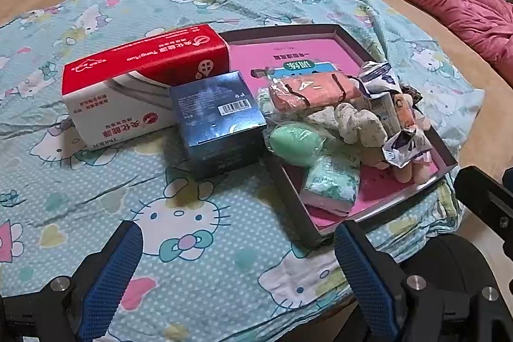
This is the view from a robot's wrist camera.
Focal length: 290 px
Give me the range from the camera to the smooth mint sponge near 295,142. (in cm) 25.2 cm
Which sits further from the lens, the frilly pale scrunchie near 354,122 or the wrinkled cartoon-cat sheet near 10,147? the wrinkled cartoon-cat sheet
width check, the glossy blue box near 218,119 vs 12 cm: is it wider no
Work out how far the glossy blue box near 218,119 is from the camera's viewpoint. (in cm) 25.3 cm
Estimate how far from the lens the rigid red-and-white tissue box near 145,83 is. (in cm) 26.5 cm
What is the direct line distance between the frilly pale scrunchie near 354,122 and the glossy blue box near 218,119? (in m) 0.120 m
